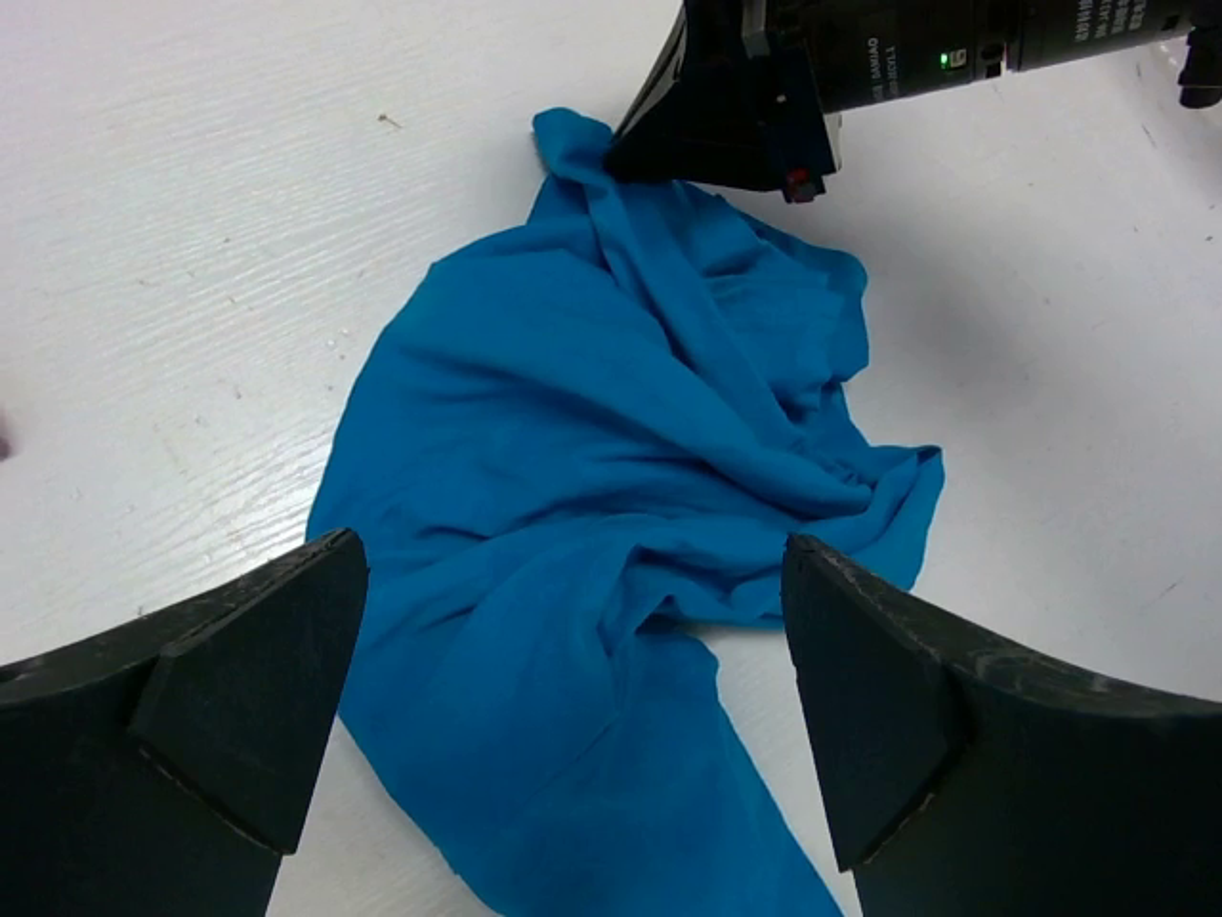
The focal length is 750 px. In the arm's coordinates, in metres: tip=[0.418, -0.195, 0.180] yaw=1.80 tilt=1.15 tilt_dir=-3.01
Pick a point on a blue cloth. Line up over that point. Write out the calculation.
Blue cloth: pixel (596, 421)
Where the gripper would land: (508, 595)
Offset right in the image ≈ 0.027 m
Offset up in the image ≈ 0.059 m
Image right, in the arm's axes = (cos(yaw), sin(yaw)) = (cos(1.80), sin(1.80)) = (-0.227, 0.974)
Image up, in the arm's axes = (-sin(yaw), cos(yaw)) = (-0.974, -0.227)
Move = offset right × image right + offset up × image up = 0.027 × (-0.227, 0.974) + 0.059 × (-0.974, -0.227) = (-0.064, 0.013) m
Goal = tip + move = (0.418, -0.195) + (-0.064, 0.013) = (0.354, -0.182) m
Distance to move = √((-0.064)² + 0.013²) = 0.065 m
Lined up before moving (within 0.02 m)? 0.065 ≥ 0.02, so no
